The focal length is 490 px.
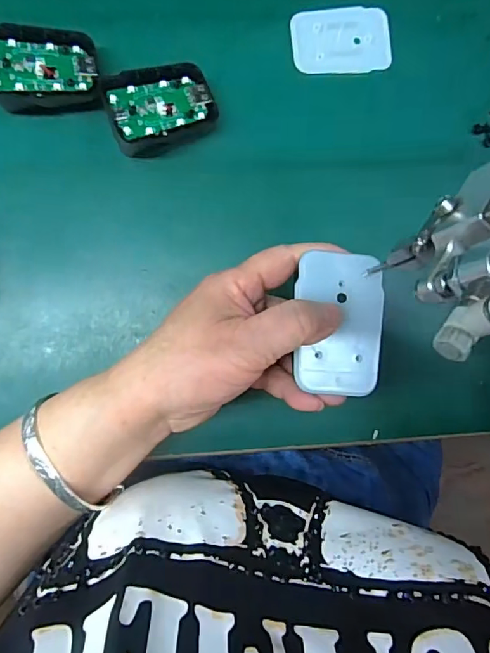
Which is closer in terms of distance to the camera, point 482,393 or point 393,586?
point 393,586

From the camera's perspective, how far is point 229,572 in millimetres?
225

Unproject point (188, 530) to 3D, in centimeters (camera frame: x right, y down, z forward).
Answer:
(-2.6, 9.5, 23.1)

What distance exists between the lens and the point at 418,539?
260mm

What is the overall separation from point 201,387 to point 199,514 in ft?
0.220

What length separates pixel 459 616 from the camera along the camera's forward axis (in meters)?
0.218

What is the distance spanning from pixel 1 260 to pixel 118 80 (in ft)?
0.461

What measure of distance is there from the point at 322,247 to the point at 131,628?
7.47 inches

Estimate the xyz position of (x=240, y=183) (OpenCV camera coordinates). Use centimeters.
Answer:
(-0.3, -10.1, 34.4)

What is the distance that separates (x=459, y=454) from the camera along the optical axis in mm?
1150

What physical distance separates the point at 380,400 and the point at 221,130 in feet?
0.724

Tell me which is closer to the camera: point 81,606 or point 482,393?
point 81,606

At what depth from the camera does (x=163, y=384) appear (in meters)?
0.222

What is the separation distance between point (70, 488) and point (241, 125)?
257mm

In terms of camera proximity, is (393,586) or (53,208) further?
(53,208)

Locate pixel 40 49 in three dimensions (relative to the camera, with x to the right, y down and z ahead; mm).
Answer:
(-127, -172, 299)

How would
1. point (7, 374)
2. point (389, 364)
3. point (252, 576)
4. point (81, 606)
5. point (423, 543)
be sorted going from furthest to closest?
1. point (389, 364)
2. point (7, 374)
3. point (423, 543)
4. point (252, 576)
5. point (81, 606)

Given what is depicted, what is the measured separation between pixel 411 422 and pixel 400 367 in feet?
0.131

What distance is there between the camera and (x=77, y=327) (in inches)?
12.79

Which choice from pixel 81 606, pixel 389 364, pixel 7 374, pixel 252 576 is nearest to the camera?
pixel 81 606

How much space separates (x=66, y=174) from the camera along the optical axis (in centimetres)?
33.6

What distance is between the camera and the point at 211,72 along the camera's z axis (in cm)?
34.1

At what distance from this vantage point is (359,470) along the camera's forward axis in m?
0.369
